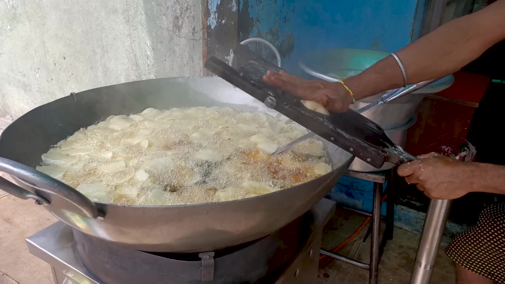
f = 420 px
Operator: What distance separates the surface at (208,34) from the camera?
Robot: Around 128.5 cm
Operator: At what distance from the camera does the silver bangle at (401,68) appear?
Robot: Around 86.2 cm
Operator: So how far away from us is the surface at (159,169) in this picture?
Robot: Around 78.1 cm
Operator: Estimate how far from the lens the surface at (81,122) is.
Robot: Around 94.4 cm
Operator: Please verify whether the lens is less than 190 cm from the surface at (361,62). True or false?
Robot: True
